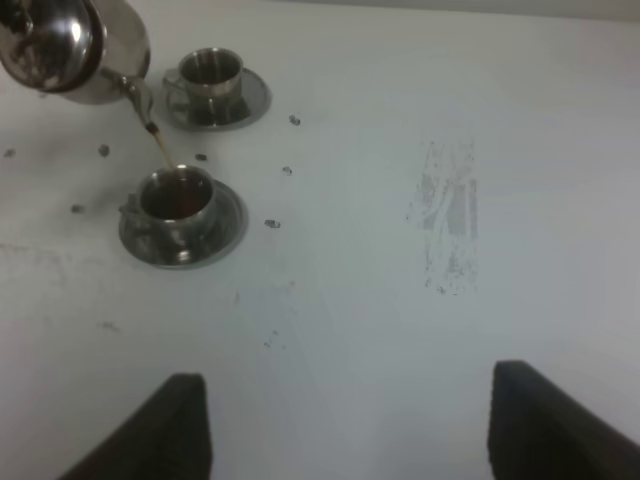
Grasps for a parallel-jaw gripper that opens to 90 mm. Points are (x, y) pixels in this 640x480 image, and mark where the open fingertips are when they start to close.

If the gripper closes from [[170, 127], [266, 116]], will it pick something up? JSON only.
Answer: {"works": false, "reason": "slips"}

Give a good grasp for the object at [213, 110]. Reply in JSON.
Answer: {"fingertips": [[170, 114], [263, 103]]}

